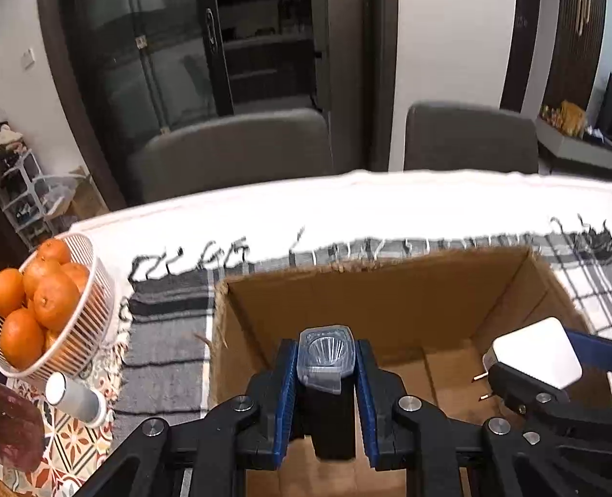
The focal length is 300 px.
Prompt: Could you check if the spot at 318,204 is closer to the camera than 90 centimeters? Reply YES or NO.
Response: YES

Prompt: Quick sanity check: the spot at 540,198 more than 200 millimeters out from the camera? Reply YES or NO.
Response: YES

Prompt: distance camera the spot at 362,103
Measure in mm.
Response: 1401 millimeters

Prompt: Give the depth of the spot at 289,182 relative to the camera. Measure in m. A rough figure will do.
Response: 0.52 meters

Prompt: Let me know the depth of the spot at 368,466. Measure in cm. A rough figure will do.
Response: 20 centimeters

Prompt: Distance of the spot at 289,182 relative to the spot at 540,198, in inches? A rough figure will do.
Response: 20 inches

